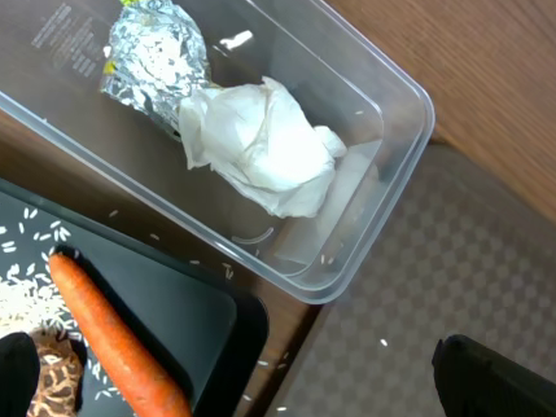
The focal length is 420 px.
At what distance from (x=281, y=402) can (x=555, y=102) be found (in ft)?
1.181

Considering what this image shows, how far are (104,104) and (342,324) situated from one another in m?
0.231

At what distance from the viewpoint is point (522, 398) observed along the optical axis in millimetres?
73

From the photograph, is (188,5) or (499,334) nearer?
(188,5)

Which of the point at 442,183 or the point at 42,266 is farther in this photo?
the point at 442,183

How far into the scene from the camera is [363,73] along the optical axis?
9.53 inches

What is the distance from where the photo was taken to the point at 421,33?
35.8 centimetres

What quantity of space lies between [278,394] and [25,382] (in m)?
0.243

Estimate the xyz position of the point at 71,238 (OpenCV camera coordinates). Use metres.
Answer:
(-0.131, 0.019, 0.255)

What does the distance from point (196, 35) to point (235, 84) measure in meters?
0.062

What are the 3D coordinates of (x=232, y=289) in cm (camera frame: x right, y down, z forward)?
(-3.2, 5.5, 28.6)

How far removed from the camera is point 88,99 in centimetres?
26.2

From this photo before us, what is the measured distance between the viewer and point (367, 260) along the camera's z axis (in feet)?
1.082

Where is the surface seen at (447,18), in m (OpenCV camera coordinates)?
(0.143, -0.161, 0.368)

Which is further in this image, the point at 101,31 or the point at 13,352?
the point at 101,31

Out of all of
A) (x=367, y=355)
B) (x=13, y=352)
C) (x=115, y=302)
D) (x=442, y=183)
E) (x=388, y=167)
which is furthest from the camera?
(x=442, y=183)

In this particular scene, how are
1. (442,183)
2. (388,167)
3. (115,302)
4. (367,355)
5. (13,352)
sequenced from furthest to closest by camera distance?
(442,183) > (367,355) > (115,302) > (388,167) > (13,352)

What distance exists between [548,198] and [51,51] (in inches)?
16.68

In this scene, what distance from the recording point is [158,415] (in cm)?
24.7

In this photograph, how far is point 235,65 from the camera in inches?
11.51

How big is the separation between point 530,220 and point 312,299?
0.271 m

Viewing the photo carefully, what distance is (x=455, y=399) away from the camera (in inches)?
3.67

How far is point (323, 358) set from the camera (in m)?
0.315
